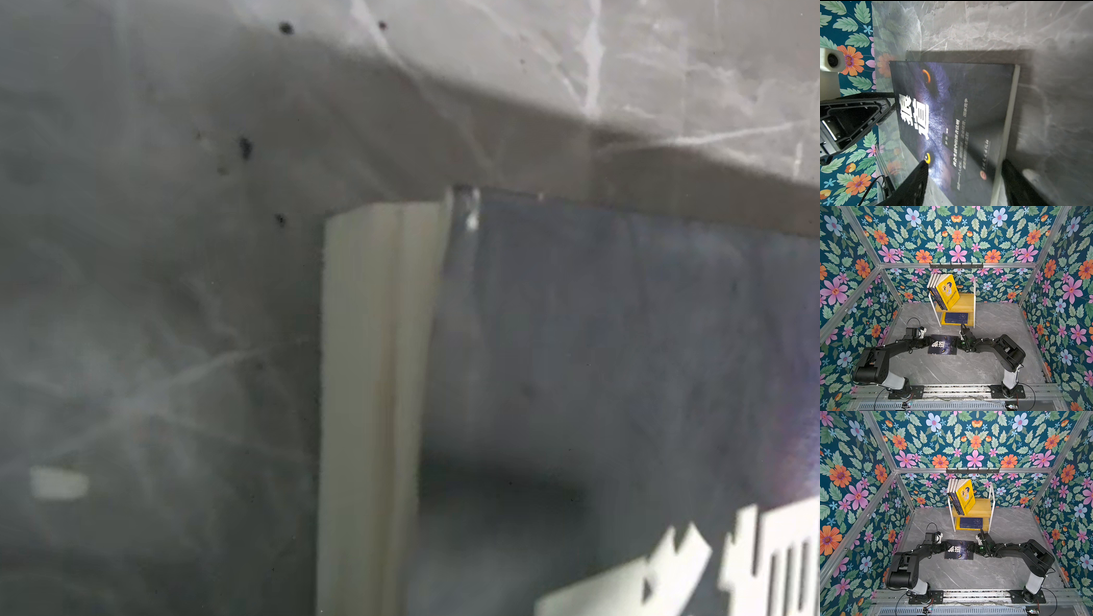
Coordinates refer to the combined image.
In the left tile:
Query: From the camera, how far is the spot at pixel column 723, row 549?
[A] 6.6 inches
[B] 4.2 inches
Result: [B] 4.2 inches
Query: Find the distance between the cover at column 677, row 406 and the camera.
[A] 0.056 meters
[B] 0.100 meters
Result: [B] 0.100 meters
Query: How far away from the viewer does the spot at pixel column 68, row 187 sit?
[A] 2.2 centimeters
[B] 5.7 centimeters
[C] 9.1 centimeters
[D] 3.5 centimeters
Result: [C] 9.1 centimeters
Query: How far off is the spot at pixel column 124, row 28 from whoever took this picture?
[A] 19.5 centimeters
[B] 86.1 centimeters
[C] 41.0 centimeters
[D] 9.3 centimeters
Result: [D] 9.3 centimeters
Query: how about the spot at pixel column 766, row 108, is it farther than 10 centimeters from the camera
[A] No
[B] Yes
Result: [B] Yes
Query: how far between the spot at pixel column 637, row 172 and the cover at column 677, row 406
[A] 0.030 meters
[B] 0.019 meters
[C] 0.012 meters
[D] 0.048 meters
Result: [D] 0.048 meters
